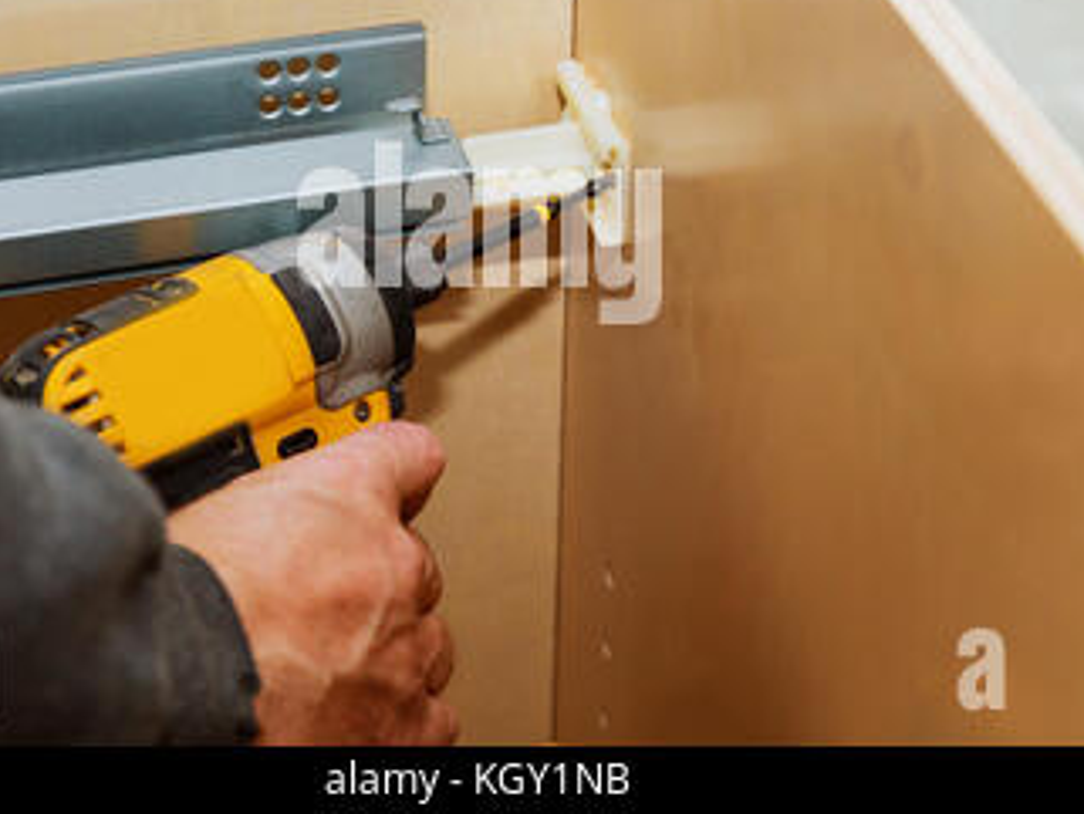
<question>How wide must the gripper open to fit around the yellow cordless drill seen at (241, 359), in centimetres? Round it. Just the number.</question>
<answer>6</answer>
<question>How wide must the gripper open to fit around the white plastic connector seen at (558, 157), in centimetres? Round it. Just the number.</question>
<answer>5</answer>
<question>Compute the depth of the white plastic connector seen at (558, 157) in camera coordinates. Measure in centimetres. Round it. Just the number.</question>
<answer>75</answer>
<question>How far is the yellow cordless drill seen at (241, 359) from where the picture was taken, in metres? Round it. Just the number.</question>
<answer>0.68</answer>
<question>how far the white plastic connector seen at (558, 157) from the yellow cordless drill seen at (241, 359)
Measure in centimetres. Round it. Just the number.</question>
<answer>14</answer>
